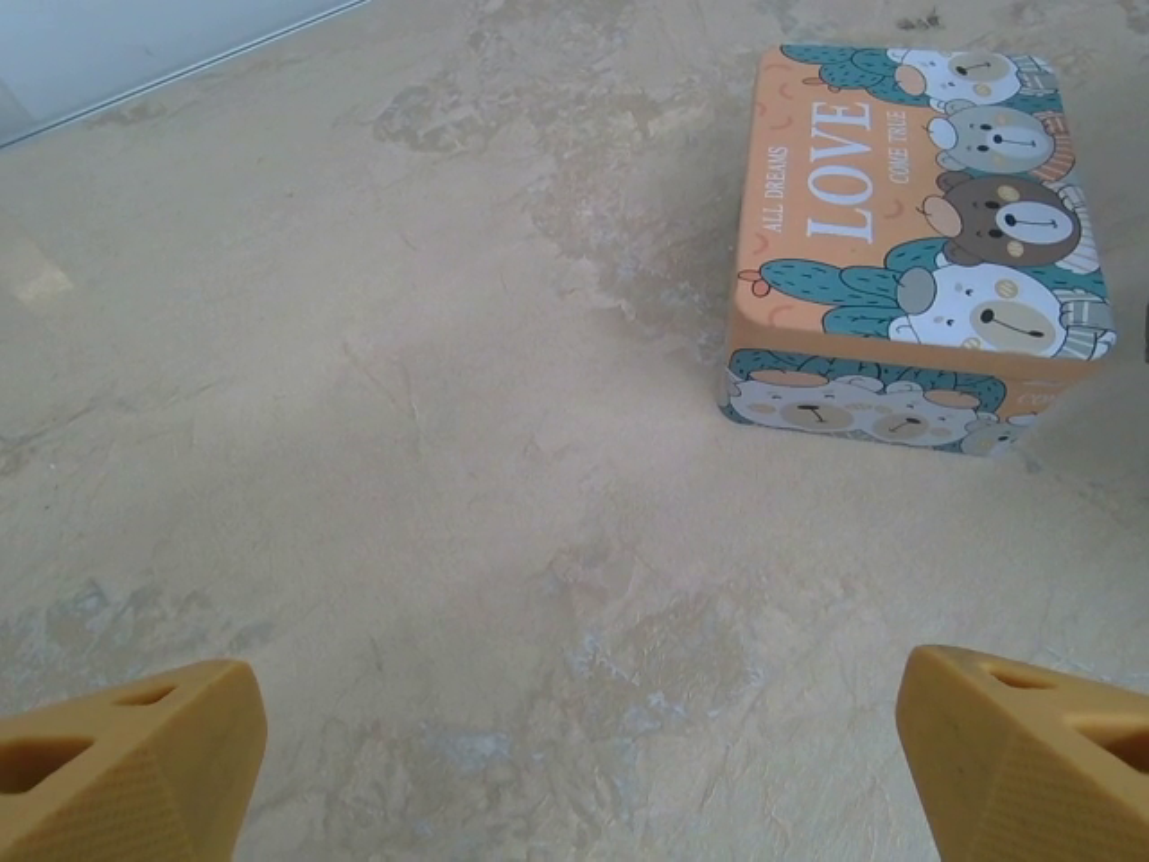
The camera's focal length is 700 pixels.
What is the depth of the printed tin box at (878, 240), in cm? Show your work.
Physical span ≈ 12.9 cm
Opposite edges: (740, 224), (1098, 266)
Apparent span = √((1098 − 740)² + (266 − 224)²) = 360 px
Depth = focal length × physical span ÷ apparent span = 700 × 12.9 ÷ 360 = 25.1 cm
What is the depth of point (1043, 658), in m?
0.253
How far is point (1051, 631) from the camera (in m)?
0.258
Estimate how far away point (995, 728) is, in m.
0.072
